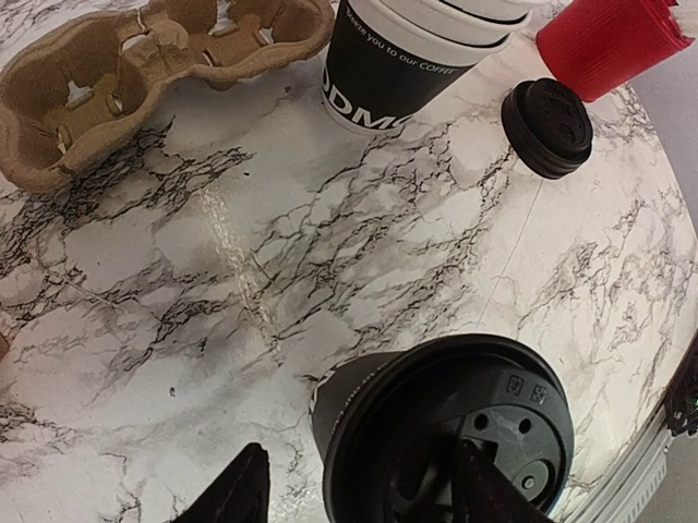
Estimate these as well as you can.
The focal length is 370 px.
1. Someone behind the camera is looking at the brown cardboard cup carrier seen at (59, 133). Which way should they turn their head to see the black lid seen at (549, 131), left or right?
right
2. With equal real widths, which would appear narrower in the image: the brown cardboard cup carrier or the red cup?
the red cup
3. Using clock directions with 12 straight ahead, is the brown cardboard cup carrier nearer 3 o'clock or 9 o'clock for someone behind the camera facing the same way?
9 o'clock
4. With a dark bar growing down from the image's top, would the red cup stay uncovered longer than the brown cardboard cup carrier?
no
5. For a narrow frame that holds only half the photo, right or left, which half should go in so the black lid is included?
right
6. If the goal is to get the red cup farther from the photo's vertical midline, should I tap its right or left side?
left
